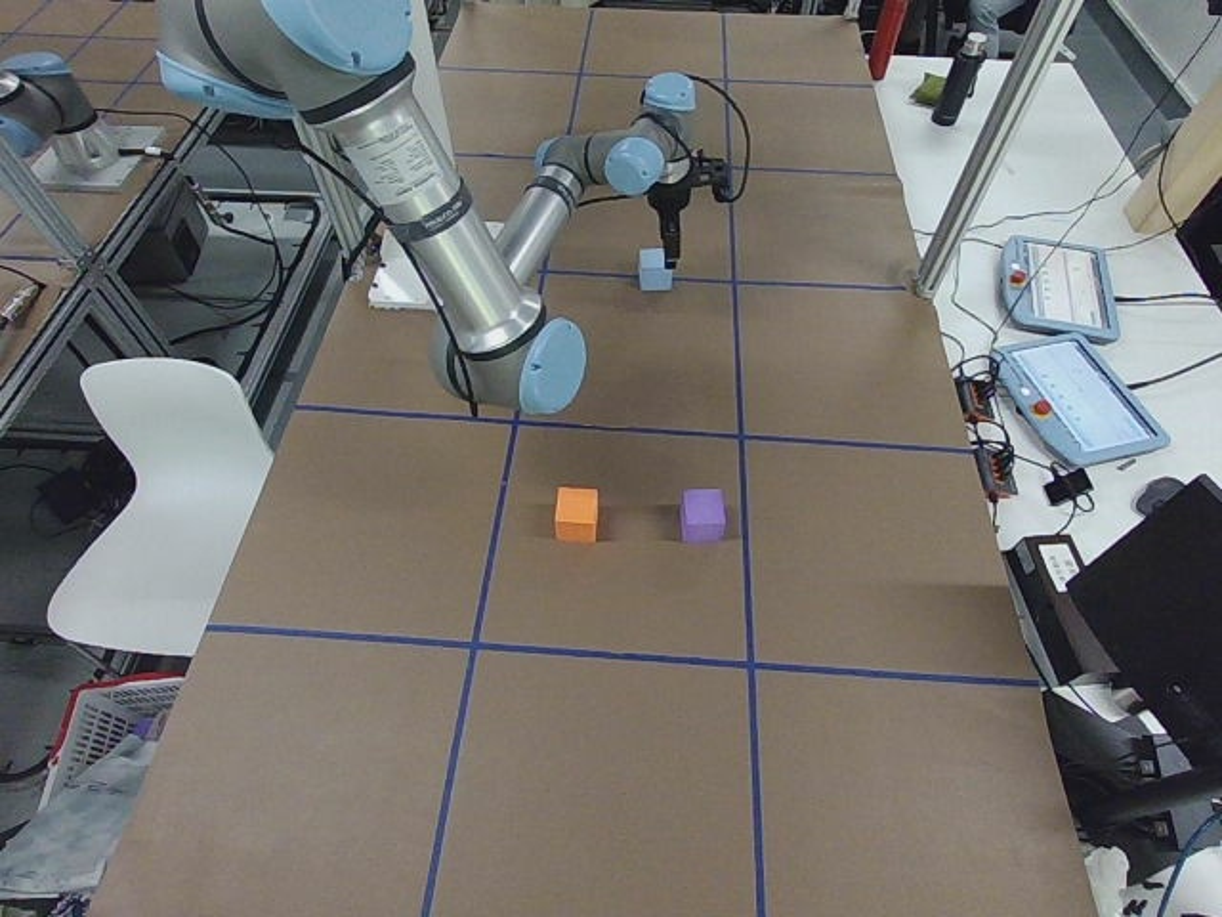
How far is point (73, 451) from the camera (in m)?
2.074
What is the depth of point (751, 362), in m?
1.338
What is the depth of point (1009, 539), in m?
1.230
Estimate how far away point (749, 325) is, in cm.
139.3
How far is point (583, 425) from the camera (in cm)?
124.8
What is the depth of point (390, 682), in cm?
98.8
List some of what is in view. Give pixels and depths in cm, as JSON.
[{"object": "white chair", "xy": [193, 438], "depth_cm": 153.1}, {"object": "black computer mouse", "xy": [1154, 491], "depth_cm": 128.0}, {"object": "black laptop", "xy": [1152, 600], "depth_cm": 87.6}, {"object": "black water bottle", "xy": [961, 79], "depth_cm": 190.4}, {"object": "purple foam block", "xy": [703, 509], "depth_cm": 108.2}, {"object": "aluminium frame post", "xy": [1047, 31], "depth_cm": 101.8}]
